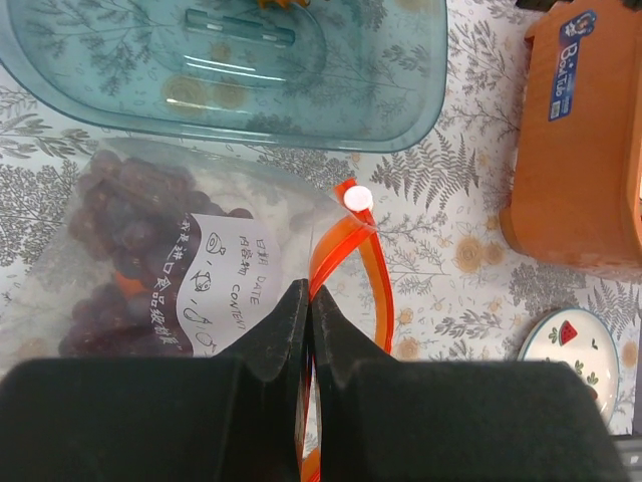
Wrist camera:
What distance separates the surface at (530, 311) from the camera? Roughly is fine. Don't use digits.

twenty-one inches

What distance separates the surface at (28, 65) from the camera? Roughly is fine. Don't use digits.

twelve inches

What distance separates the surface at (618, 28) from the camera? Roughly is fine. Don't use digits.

fifteen inches

